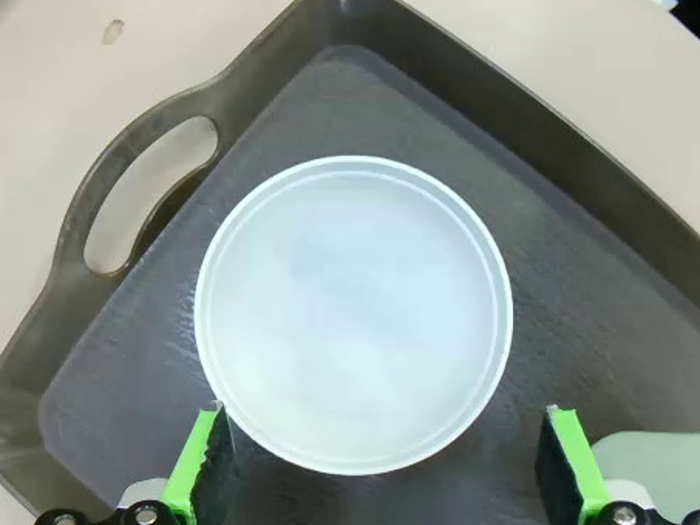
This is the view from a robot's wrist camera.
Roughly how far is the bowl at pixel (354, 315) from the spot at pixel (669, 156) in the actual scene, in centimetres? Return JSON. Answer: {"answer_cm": 20.4}
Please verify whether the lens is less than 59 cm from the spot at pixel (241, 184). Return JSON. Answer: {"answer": true}
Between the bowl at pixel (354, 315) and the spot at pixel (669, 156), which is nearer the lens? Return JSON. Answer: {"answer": "bowl at pixel (354, 315)"}
